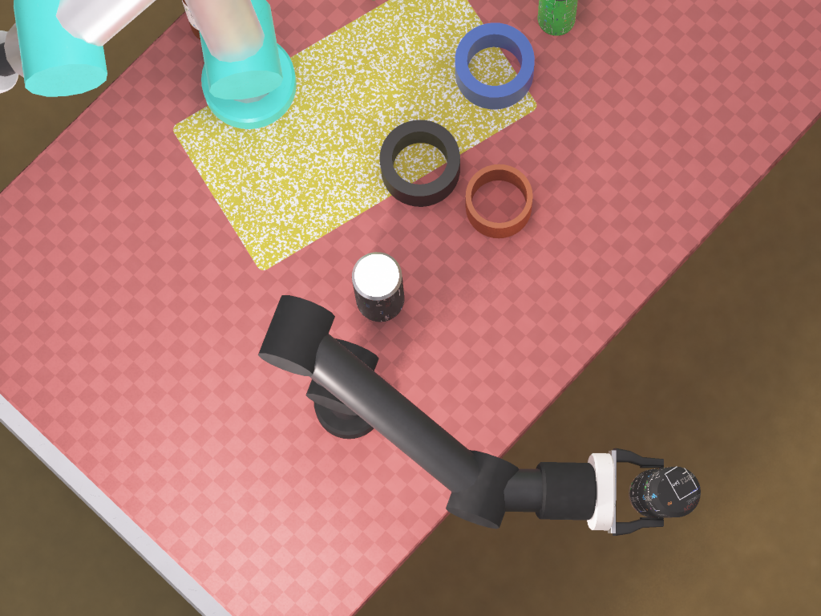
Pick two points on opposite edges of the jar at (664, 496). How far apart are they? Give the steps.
Real size ≈ 6.1 cm
Opposite edges: (664, 468), (664, 517)
Size in pixels = 517 - 468 = 49 px
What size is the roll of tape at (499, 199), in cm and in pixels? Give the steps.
Real size ≈ 9.9 cm
Opposite edges: (499, 164), (499, 237)
Size in pixels = 237 - 164 = 73 px
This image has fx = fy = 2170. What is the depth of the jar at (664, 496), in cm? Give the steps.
Distance from the camera = focal length · real size / size in pixels = 2170 · 6.1 / 49 = 270.1 cm
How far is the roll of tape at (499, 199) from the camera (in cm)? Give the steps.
Distance from the camera = focal length · real size / size in pixels = 2170 · 9.9 / 73 = 294.3 cm
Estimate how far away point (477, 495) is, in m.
2.659
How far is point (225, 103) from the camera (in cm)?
300.4
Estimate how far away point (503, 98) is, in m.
2.988
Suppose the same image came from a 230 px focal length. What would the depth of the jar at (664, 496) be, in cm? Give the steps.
Distance from the camera = focal length · real size / size in pixels = 230 · 6.1 / 49 = 28.6 cm
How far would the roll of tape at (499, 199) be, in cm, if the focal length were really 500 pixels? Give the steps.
Distance from the camera = focal length · real size / size in pixels = 500 · 9.9 / 73 = 67.8 cm
